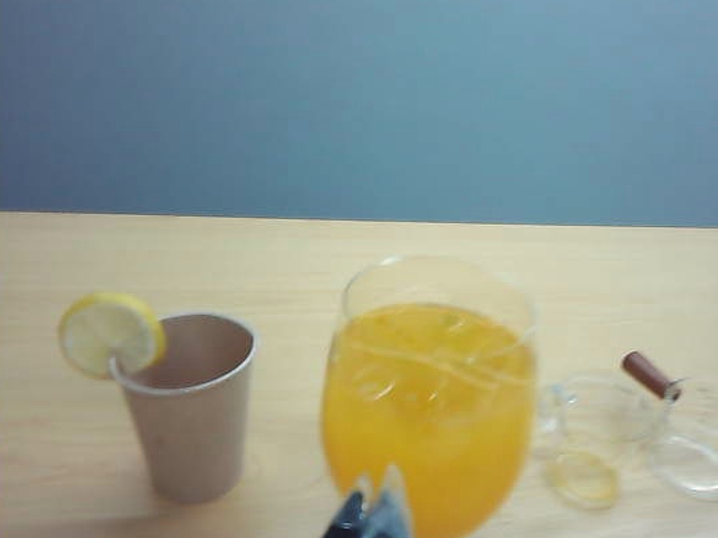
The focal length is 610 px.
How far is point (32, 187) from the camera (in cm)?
178.0
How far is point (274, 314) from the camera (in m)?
0.549
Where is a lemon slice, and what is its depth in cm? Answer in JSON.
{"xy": [110, 334], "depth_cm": 33.0}
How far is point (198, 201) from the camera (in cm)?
186.0
